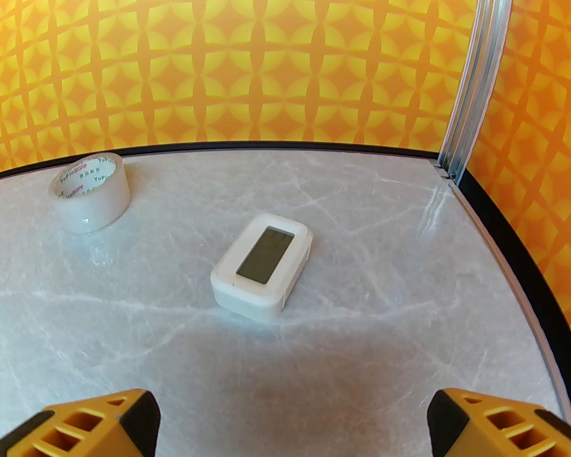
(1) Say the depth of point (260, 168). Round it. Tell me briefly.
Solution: Around 38 centimetres.
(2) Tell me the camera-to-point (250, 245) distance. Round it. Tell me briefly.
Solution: About 24 centimetres from the camera.
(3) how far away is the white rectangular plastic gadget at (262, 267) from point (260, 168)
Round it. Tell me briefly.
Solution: It comes to 18 centimetres.
